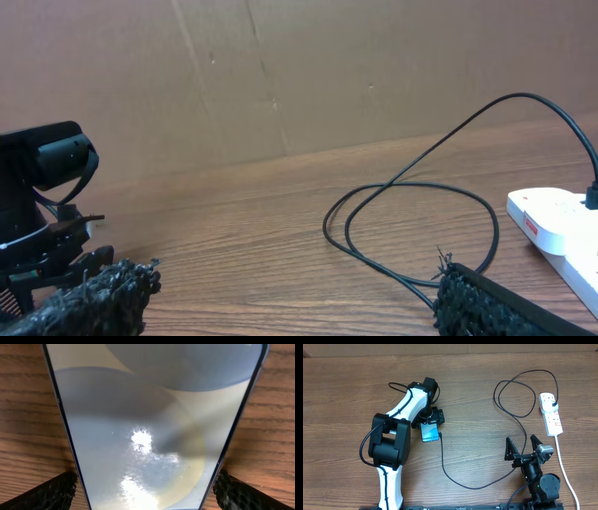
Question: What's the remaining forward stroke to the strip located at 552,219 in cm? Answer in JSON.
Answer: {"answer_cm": 15.0}

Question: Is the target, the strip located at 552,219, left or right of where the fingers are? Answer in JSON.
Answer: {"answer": "right"}

